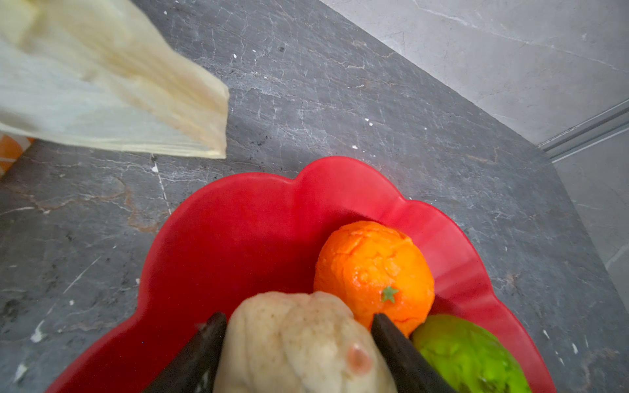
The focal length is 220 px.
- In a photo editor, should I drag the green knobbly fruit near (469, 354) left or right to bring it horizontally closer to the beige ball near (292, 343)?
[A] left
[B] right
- A
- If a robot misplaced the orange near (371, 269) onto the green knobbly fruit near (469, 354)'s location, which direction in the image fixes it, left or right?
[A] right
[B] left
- B
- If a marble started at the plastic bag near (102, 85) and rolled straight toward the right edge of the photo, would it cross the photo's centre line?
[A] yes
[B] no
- A
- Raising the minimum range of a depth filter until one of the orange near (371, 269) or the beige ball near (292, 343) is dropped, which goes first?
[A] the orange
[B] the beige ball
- B
